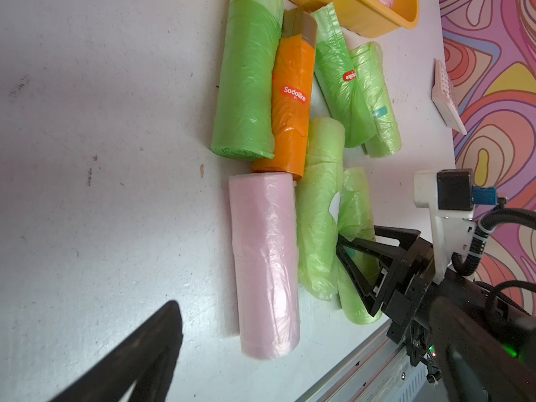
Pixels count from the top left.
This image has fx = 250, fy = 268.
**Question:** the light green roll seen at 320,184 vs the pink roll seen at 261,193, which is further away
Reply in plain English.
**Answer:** It's the light green roll.

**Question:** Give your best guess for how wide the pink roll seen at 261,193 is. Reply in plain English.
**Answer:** Around 48 millimeters across.

